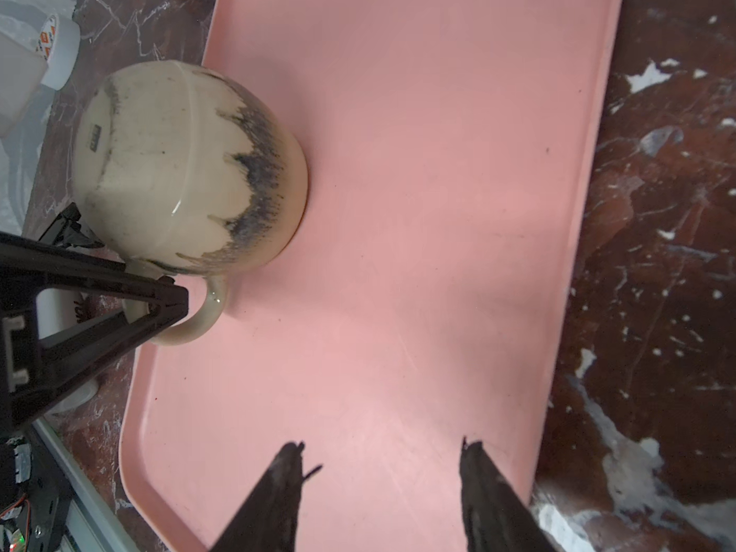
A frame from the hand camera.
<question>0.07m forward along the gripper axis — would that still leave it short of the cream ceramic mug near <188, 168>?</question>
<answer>Yes</answer>
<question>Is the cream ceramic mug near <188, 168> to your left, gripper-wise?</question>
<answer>Yes</answer>
